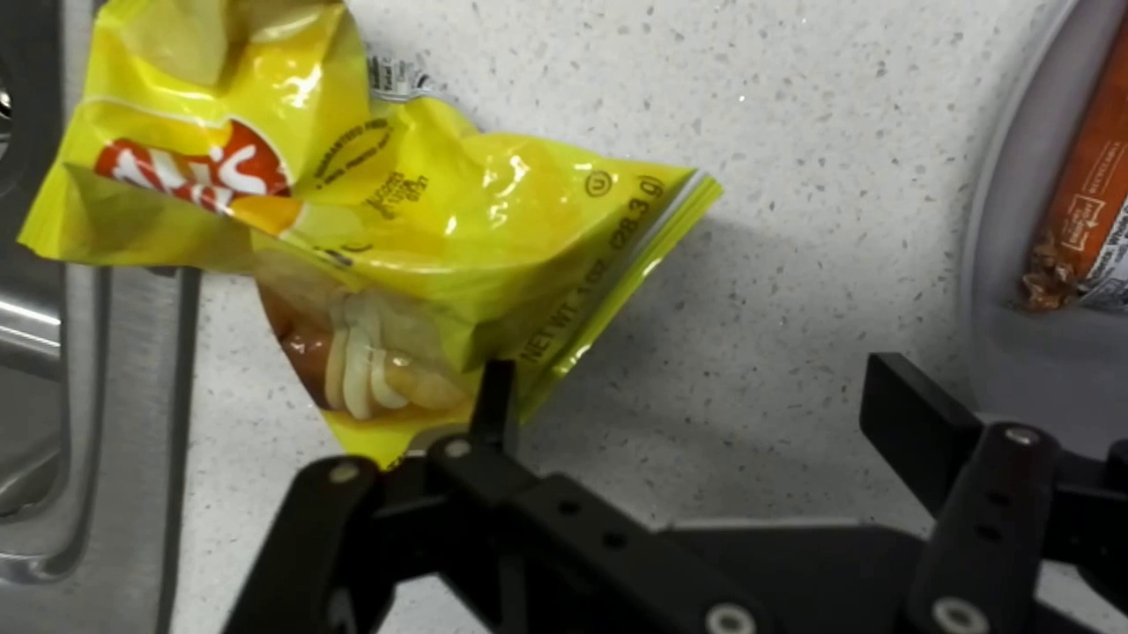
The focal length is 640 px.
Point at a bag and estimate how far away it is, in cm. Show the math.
Location: (423, 210)
Edge pixels: (81, 99), (592, 343)
Size in pixels = sqrt((592 - 81)^2 + (343 - 99)^2) = 566 px
True size ≈ 13.6 cm
Depth = focal length * true size / size in pixels = 640 * 13.6 / 566 = 15.4 cm
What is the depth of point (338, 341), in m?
0.17
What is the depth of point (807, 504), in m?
0.24
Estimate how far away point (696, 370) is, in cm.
22.1
